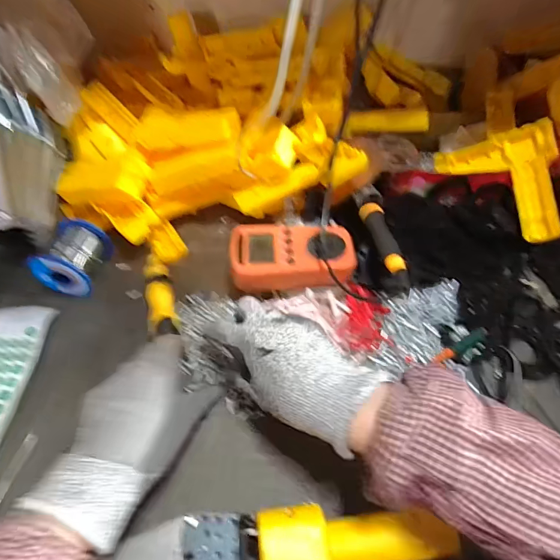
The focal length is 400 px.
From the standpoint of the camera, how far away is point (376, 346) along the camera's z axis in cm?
40.7

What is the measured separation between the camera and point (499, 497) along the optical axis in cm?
21.8

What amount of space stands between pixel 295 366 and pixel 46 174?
386 mm

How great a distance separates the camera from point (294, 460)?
35.6 centimetres

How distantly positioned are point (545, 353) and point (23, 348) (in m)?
0.53

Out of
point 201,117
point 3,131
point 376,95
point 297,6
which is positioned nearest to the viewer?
point 297,6

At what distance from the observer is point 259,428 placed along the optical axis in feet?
1.20

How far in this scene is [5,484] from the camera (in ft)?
1.07

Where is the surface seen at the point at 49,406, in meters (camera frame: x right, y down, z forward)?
(-0.218, 0.120, 0.374)

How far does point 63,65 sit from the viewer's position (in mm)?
433

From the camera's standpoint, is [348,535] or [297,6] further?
[297,6]

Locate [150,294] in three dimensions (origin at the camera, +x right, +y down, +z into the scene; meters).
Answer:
(-0.138, 0.015, 0.424)

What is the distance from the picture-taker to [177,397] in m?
0.32

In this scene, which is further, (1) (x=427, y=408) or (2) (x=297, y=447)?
(2) (x=297, y=447)

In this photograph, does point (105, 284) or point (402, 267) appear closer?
point (402, 267)

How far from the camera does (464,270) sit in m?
0.47

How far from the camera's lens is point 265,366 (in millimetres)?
295

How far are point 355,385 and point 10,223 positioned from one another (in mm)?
392

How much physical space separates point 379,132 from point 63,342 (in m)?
0.45

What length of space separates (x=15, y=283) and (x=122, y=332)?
124 millimetres

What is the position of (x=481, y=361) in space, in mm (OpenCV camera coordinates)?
(205, 83, 404)

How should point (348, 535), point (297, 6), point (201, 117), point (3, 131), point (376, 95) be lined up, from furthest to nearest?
point (376, 95) > point (201, 117) > point (3, 131) > point (297, 6) > point (348, 535)

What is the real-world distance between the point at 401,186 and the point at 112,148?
0.37 meters
